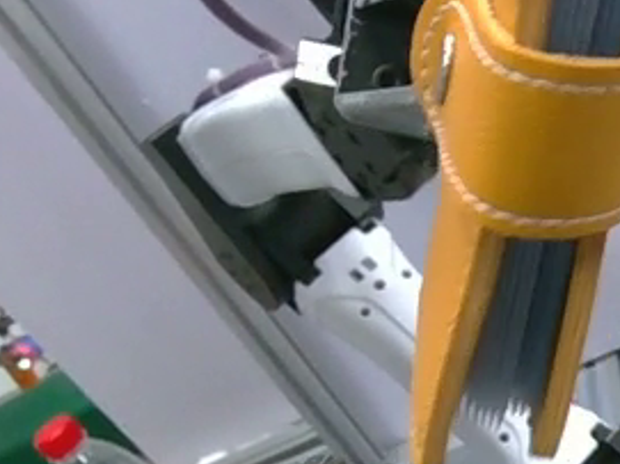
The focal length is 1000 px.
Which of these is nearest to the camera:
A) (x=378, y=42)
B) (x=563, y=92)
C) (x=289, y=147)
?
(x=563, y=92)

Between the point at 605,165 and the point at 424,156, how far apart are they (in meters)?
0.252

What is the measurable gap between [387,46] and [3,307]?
977mm

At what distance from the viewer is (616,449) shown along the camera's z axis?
1.755 feet

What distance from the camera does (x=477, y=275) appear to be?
0.124m

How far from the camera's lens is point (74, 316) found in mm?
1095

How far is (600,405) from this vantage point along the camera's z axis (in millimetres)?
810

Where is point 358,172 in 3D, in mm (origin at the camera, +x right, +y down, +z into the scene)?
(20, -22, 396)

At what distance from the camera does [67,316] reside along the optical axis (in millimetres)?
1099

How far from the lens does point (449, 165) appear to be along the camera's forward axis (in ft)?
0.418

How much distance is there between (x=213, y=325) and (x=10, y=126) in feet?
0.802

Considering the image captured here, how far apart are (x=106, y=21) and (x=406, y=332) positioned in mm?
351

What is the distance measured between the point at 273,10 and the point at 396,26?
1.805 feet

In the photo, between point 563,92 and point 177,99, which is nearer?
point 563,92

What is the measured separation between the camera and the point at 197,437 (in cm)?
115.2

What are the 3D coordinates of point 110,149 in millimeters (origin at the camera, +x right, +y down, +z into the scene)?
(-140, -58, 809)

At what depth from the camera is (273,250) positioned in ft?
1.936

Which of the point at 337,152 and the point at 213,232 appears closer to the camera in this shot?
the point at 337,152

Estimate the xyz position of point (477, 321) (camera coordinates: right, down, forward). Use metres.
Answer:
(0.021, 0.011, 0.127)

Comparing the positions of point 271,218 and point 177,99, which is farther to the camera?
point 177,99

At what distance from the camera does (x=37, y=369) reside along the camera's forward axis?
157.1 cm

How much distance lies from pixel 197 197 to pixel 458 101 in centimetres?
46.9

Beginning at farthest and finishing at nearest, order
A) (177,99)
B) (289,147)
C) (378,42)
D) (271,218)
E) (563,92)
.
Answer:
(177,99), (271,218), (289,147), (378,42), (563,92)
